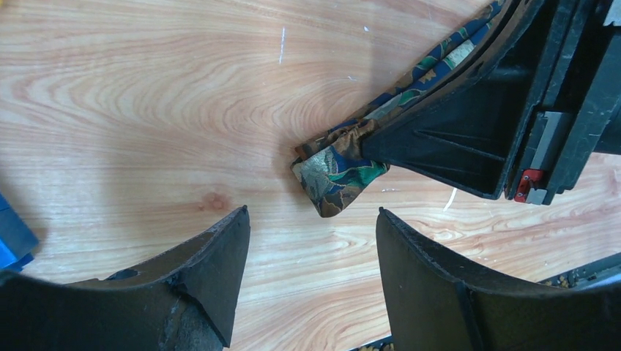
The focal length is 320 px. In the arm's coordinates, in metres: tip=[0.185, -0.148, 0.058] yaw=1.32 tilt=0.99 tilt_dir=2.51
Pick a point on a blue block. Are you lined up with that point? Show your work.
Blue block: at (18, 239)
Where the gripper would land if lowered vertically: (269, 205)
Gap right in the image ≈ -0.113 m
Gap up in the image ≈ -0.008 m
Image right, in the arm's axes = (cos(yaw), sin(yaw)) = (cos(1.32), sin(1.32)) = (0.248, 0.969)
Image up, in the arm's axes = (-sin(yaw), cos(yaw)) = (-0.969, 0.248)
Move = gap right × image right + gap up × image up = -0.113 × (0.248, 0.969) + (-0.008) × (-0.969, 0.248) = (-0.020, -0.111) m
Target = tip + move = (0.185, -0.148) + (-0.020, -0.111) = (0.165, -0.259) m
Distance to move = √((-0.020)² + (-0.111)²) = 0.113 m
Lined up (within 0.02 m)? 0.113 ≥ 0.02, so no
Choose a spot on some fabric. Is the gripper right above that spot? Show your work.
Fabric: at (330, 168)
Where the gripper would land if lowered vertically: (269, 205)
Gap right in the image ≈ 0.025 m
Gap up in the image ≈ 0.023 m
Image right, in the arm's axes = (cos(yaw), sin(yaw)) = (cos(1.32), sin(1.32)) = (0.248, 0.969)
Image up, in the arm's axes = (-sin(yaw), cos(yaw)) = (-0.969, 0.248)
Move = gap right × image right + gap up × image up = 0.025 × (0.248, 0.969) + 0.023 × (-0.969, 0.248) = (-0.016, 0.030) m
Target = tip + move = (0.185, -0.148) + (-0.016, 0.030) = (0.169, -0.118) m
Distance to move = √((-0.016)² + 0.030²) = 0.034 m
Lined up (within 0.02 m)? 0.034 ≥ 0.02, so no
